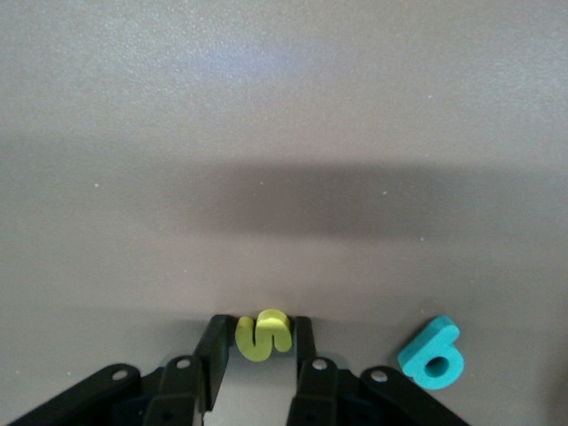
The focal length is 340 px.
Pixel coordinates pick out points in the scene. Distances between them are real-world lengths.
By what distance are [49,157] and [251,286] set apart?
98mm

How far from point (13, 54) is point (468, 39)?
0.170 m

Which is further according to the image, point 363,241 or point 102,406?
point 363,241

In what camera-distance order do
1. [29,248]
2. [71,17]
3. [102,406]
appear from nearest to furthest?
[102,406]
[71,17]
[29,248]

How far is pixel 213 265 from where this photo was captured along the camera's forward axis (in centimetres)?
14.9

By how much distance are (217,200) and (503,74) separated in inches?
4.78

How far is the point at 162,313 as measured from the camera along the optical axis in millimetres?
155

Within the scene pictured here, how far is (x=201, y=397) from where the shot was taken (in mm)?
112

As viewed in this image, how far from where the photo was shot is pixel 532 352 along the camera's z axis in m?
0.161

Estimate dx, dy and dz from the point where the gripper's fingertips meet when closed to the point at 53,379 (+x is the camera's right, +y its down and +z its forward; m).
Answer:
(-0.101, 0.020, 0.000)

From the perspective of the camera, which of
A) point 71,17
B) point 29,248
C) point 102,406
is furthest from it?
point 29,248

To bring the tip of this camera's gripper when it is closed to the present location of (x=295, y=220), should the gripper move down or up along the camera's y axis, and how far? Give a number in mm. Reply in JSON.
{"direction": "up", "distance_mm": 57}

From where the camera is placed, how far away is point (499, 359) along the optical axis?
0.162 meters

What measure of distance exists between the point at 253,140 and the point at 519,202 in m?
0.113

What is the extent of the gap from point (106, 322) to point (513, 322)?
18.7 centimetres

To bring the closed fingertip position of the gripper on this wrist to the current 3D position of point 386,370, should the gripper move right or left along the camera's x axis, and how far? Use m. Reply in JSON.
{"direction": "right", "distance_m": 0.043}

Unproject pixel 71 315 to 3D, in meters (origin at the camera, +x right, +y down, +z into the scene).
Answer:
(-0.098, 0.046, 0.155)

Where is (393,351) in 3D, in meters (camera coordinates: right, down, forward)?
(0.050, 0.065, 0.161)

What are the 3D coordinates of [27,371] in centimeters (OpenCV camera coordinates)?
(-12.3, 7.5, 16.3)

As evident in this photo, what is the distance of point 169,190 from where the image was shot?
141mm

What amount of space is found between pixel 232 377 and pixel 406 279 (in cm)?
9.4

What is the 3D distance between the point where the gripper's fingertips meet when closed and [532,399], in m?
0.135

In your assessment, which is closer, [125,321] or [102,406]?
[102,406]

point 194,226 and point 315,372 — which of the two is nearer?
point 315,372

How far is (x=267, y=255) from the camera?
0.148 m

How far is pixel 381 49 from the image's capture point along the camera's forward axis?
12.8 cm

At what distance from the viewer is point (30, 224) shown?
145 millimetres
